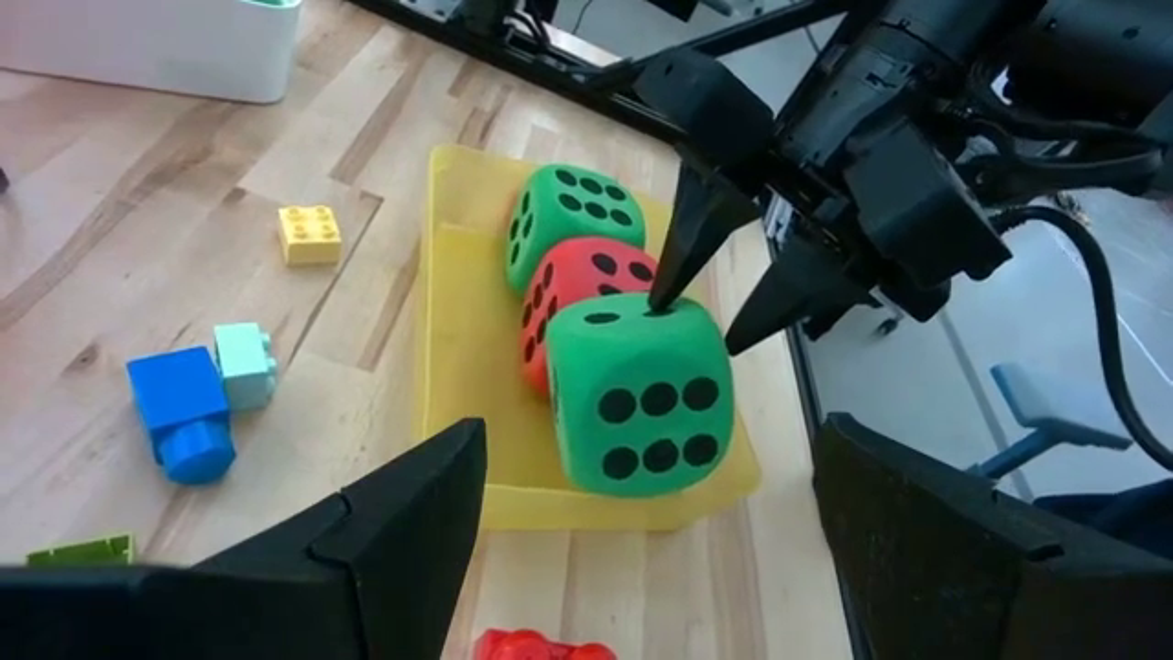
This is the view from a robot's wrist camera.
Prompt: Before I do anything, I need to know how wide the dice at (638, 393) is. In mm, please. Digits only.
Response: 84

Prompt: camera to the dice at (638, 393) distance pls
In mm, please. Digits only.
Response: 268

